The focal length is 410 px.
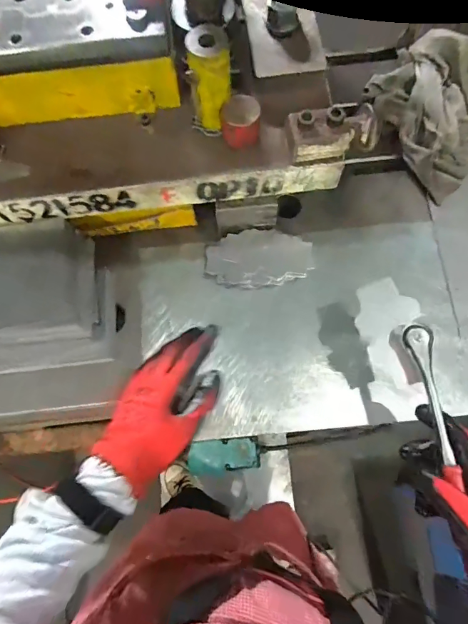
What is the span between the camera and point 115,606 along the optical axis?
1.314 ft

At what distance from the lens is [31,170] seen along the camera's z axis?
46.7 centimetres

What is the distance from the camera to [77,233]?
1.660 ft

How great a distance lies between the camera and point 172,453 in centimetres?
36.3

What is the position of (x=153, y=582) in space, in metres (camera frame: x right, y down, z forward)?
(-0.079, 0.267, 0.407)

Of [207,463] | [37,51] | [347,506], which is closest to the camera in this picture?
[37,51]

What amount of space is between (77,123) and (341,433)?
1.138m

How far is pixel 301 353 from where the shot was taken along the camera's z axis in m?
0.523

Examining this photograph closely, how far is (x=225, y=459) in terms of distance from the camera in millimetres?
1176

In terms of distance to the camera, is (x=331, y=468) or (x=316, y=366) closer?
(x=316, y=366)

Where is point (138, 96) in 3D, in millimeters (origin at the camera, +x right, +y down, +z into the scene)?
(-105, -237, 452)

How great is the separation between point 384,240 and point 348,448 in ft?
3.026

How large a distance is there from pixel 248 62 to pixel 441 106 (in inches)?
10.77

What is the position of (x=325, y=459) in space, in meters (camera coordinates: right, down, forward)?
(0.286, 0.459, 1.284)

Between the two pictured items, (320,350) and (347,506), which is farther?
(347,506)

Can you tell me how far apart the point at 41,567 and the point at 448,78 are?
2.431 feet

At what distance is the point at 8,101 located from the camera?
1.411ft

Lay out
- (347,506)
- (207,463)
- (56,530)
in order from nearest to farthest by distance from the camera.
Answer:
(56,530) < (207,463) < (347,506)

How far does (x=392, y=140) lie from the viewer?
60.1 centimetres

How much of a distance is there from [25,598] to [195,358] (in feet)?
0.735

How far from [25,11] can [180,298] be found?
34.4cm

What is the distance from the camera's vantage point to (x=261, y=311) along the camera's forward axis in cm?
54.0

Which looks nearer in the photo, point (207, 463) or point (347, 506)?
point (207, 463)
